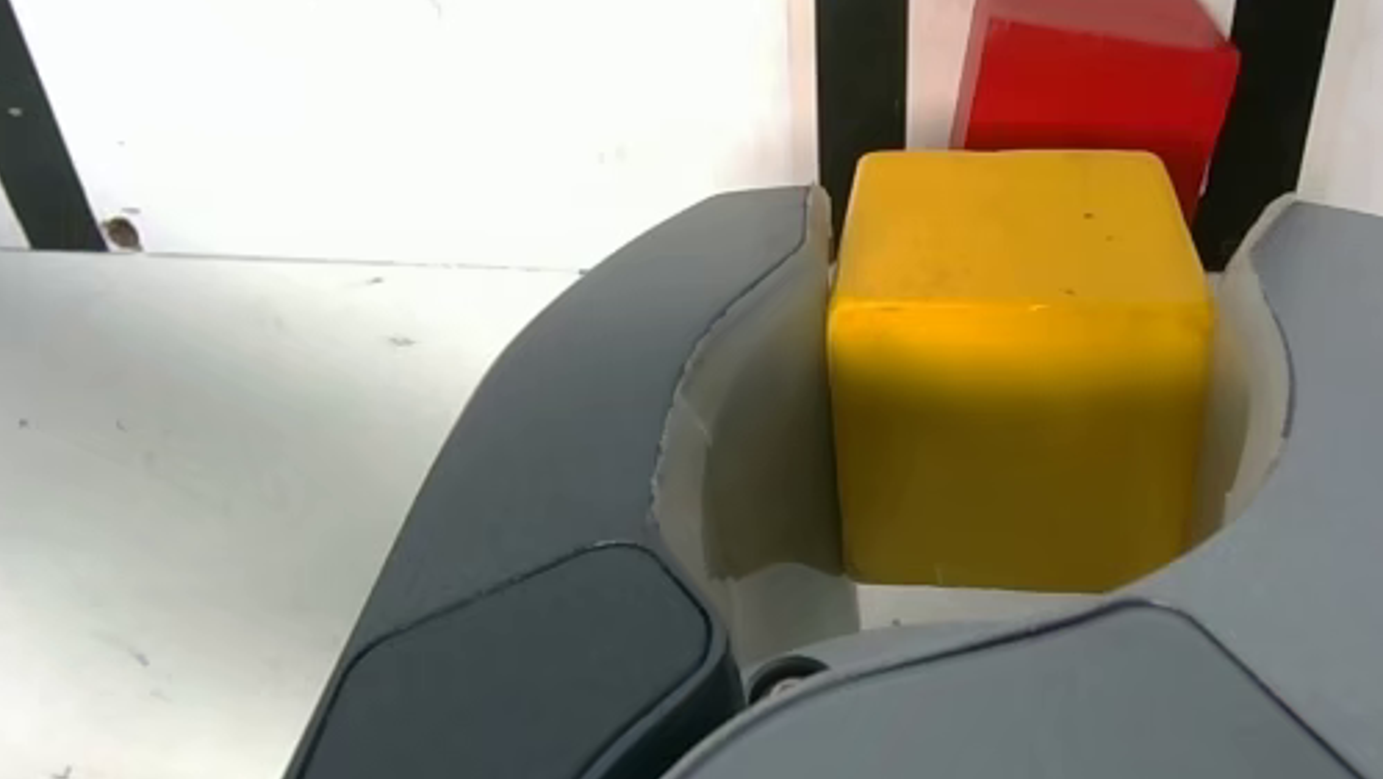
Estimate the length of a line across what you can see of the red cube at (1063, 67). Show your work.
Physical size ≈ 4.2 cm
Edges: (970, 39), (1222, 115)
Size in pixels = √((1222 - 970)² + (115 - 39)²) = 263 px
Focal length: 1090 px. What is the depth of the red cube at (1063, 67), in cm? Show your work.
Depth = focal length × physical size / size in pixels = 1090 × 4.2 / 263 = 17.4 cm
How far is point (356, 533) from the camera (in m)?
0.291
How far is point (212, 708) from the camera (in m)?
0.333
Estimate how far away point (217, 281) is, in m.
0.254
